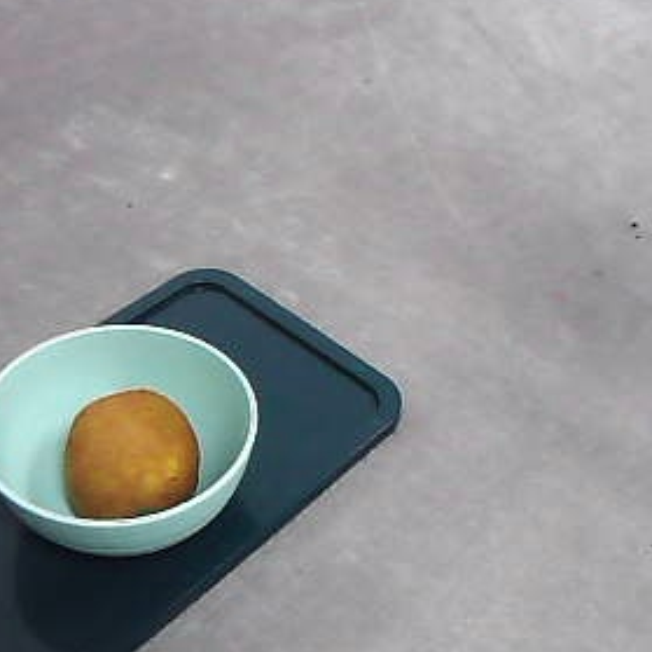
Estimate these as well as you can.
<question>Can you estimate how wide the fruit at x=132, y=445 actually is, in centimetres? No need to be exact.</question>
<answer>A grasp on the fruit at x=132, y=445 requires a jaw opening of about 6 cm.</answer>
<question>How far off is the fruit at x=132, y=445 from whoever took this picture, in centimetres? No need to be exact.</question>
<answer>The camera is separated from the fruit at x=132, y=445 by 48 cm.</answer>
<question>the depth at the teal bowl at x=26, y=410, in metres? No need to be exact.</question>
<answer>The range from the camera to the teal bowl at x=26, y=410 is 0.49 m.</answer>
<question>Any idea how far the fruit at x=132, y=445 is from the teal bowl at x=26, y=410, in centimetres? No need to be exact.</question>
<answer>The vector from the fruit at x=132, y=445 to the teal bowl at x=26, y=410 has a length of 6 cm.</answer>
